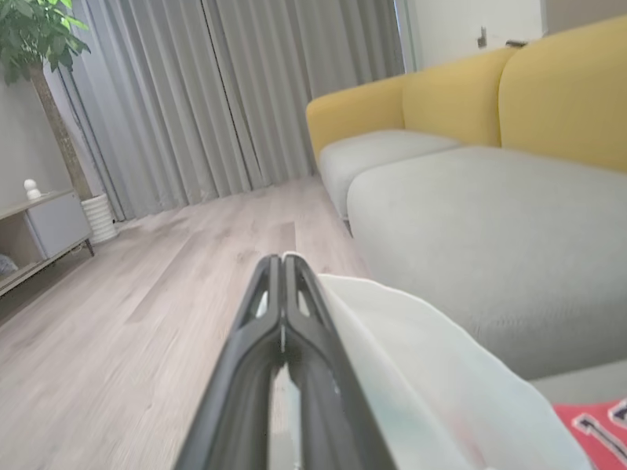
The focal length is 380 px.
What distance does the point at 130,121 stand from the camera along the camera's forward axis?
3279 mm

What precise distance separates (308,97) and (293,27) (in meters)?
0.575

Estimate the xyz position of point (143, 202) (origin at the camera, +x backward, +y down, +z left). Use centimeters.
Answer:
(-349.3, -30.4, 159.7)

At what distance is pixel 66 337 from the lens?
146.8 centimetres

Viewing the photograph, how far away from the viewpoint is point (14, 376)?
126.1 cm

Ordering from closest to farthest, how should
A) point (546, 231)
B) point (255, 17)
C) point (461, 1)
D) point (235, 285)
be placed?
1. point (546, 231)
2. point (235, 285)
3. point (461, 1)
4. point (255, 17)

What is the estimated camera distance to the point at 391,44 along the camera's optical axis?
327.8 cm

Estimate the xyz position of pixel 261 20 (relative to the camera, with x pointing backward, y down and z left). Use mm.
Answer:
(-3135, -1777, 428)

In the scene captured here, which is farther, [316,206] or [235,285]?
[316,206]

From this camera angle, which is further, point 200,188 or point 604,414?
point 200,188

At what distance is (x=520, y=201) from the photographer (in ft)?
2.627

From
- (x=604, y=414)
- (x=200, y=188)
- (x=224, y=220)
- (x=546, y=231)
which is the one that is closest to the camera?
(x=604, y=414)

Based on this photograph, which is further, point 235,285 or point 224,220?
point 224,220

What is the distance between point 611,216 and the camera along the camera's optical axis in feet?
2.159

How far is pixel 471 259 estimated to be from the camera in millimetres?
642

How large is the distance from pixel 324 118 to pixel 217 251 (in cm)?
131.5

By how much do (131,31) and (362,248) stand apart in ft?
9.979

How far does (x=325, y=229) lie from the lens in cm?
202.0

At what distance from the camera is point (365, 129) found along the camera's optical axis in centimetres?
270.5

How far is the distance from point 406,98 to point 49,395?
7.745 feet

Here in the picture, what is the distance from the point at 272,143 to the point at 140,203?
4.487ft

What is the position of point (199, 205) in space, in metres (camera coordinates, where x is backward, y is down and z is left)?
(-3.367, -0.267, 1.019)

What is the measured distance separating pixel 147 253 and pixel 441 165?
1.821 meters
